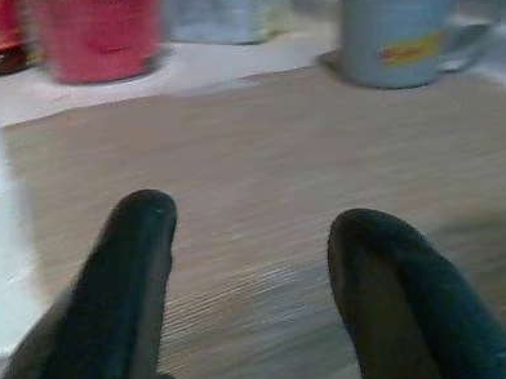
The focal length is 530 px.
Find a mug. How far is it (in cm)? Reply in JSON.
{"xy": [404, 23], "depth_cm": 35.6}
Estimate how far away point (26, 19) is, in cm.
49.8
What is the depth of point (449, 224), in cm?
23.4
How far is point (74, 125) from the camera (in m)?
0.360
